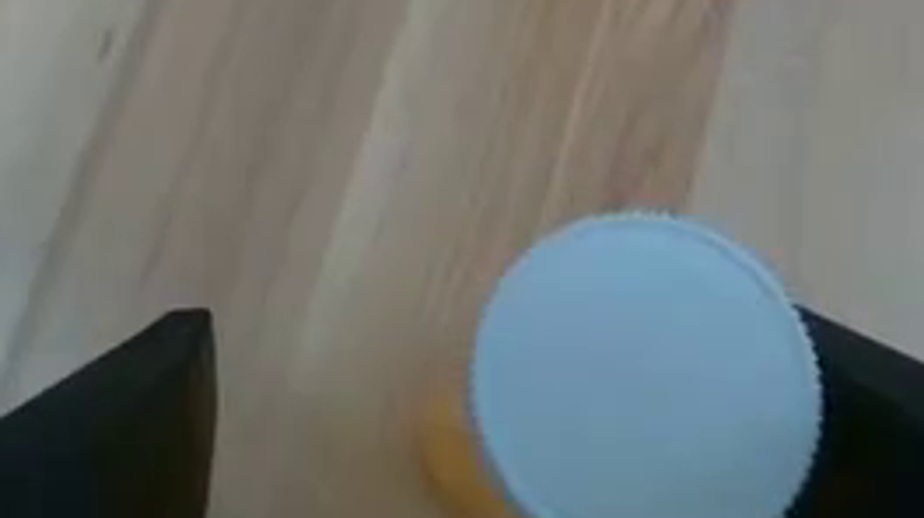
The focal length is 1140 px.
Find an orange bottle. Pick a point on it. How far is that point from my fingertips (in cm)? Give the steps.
Where the fingertips would meet: pixel (480, 359), depth ~ 11.0 cm
Orange bottle: pixel (638, 393), depth ~ 8.2 cm
Ahead = object depth - fingertip depth = 8.2 - 11.0 = -2.8 cm
Right of the fingertips ~ 0.9 cm
Down from the fingertips ~ -0.2 cm
Straight-line distance = sqrt(ahead**2 + right**2 + down**2) = sqrt((-2.8)**2 + 0.9**2 + (-0.2)**2) = 2.9 cm
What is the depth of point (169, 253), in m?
0.14
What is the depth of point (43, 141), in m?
0.15
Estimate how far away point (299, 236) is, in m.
0.15
